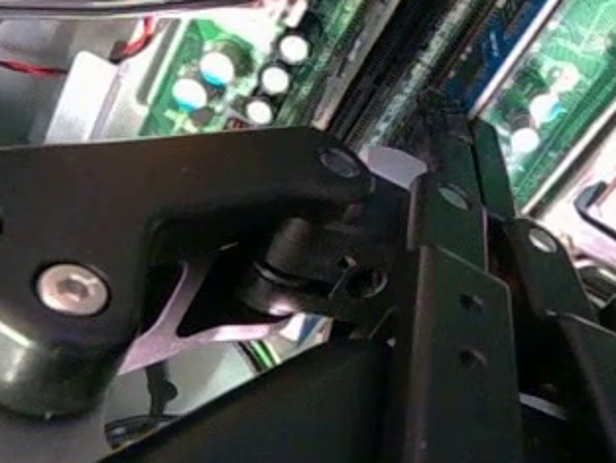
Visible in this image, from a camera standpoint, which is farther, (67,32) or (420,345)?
(67,32)

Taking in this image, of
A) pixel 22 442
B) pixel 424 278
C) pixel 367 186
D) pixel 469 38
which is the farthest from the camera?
pixel 469 38

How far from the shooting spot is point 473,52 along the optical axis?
0.551ft

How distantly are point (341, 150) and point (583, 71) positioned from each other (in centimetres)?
7.5

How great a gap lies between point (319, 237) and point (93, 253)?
0.042 meters

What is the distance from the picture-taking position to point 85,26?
202 millimetres

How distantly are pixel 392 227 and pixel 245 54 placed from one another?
0.072 metres

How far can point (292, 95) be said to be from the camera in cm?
17.6

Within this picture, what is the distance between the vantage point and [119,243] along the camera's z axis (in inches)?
3.32

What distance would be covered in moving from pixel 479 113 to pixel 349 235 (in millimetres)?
71

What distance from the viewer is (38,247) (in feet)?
0.260

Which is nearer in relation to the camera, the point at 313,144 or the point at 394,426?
the point at 394,426

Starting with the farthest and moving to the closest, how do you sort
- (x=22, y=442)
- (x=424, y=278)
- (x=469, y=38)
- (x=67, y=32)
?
(x=67, y=32) > (x=469, y=38) > (x=424, y=278) > (x=22, y=442)

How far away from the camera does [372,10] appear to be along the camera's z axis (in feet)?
0.531

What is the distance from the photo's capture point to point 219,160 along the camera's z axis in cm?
10.6

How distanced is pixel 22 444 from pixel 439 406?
38 mm

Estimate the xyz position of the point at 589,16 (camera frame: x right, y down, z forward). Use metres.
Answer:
(0.061, -0.046, 0.161)

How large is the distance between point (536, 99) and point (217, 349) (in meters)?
0.131

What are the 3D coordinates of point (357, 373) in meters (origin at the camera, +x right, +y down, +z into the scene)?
(0.006, 0.015, 0.086)

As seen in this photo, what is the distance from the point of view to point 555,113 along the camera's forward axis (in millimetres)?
172

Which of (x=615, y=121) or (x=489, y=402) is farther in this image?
(x=615, y=121)

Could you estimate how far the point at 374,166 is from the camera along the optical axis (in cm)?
13.9

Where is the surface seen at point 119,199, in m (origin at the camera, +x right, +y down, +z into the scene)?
(-0.021, -0.004, 0.090)
